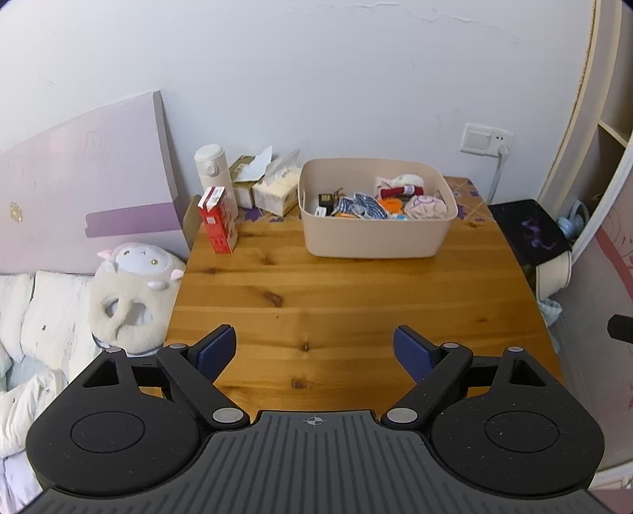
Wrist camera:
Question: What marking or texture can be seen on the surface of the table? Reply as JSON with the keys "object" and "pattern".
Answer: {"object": "table", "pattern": "wood grain with dark knots"}

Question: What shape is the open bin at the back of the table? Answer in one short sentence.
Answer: It is roughly rectangular with rounded corners.

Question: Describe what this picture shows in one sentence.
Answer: A dark gripper reaches toward a table by a white wall, with a bin of small items, tissues, a bottle and a carton on it, and a bed with a plush toy to the left.

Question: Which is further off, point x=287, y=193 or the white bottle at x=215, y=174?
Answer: Point x=287, y=193.

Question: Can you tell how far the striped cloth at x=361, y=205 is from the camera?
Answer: About 52.1 centimetres.

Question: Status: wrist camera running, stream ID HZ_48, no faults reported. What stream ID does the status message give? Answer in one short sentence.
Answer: The stream ID is HZ_48.

